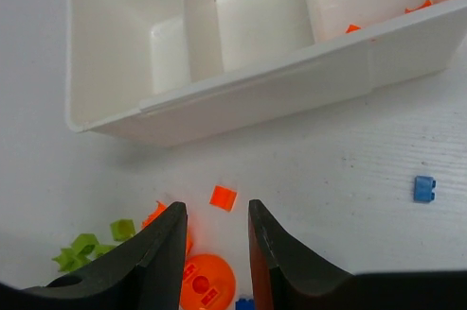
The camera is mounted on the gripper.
Were the lone blue brick @ <424, 189> swapped with the orange square, would the lone blue brick @ <424, 189> move toward the right side of the frame?

no

Once the picture is given a quarter turn to the right, is the orange square positioned higher or lower than the lone blue brick @ <424, 189>?

higher

